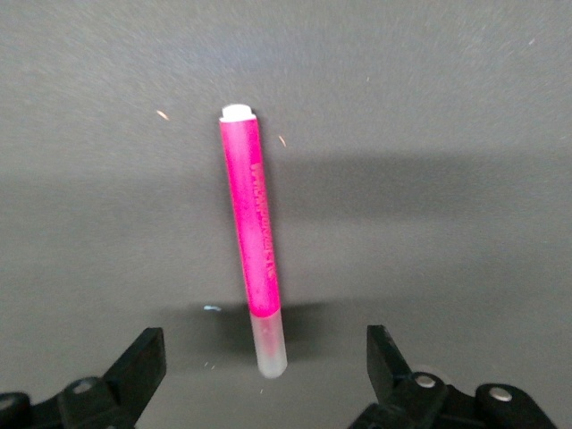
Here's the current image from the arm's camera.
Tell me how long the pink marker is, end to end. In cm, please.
15 centimetres
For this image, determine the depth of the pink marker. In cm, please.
16 centimetres
